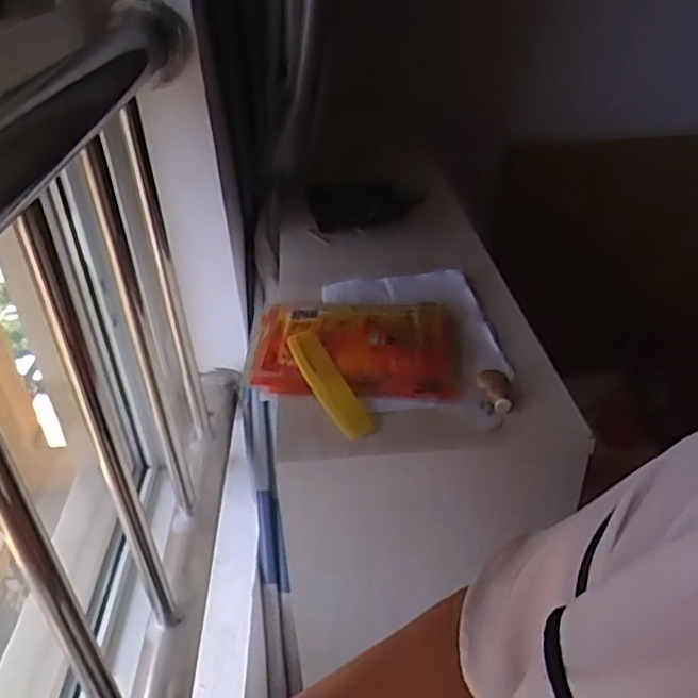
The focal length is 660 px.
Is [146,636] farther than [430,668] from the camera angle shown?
Yes

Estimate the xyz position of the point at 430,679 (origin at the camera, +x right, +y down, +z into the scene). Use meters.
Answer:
(0.044, 0.177, 0.352)

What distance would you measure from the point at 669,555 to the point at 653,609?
1.9cm

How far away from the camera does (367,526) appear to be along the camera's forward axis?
1.655ft

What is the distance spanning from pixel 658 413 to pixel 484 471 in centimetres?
127.8

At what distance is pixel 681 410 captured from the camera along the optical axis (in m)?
1.59

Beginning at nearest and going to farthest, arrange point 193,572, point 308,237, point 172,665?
point 172,665 → point 193,572 → point 308,237

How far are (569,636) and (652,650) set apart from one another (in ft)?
0.12

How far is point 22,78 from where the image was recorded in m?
0.60

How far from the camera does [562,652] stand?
0.24 m

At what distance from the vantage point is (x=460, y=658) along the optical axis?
1.189ft

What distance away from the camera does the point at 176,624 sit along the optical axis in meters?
0.58

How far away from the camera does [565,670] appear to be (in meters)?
0.24

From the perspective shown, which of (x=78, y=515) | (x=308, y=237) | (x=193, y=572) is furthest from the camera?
(x=78, y=515)

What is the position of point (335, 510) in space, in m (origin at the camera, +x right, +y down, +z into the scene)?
(-0.010, 0.122, 0.498)

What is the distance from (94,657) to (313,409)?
0.736 ft

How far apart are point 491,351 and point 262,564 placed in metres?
0.42

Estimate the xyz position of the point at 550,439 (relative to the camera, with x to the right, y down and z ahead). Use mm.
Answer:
(153, 69, 498)

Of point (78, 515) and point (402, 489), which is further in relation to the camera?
point (78, 515)

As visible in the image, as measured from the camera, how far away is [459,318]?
2.004 ft

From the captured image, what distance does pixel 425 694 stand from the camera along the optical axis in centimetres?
34.8

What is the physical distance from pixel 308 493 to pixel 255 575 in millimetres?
358
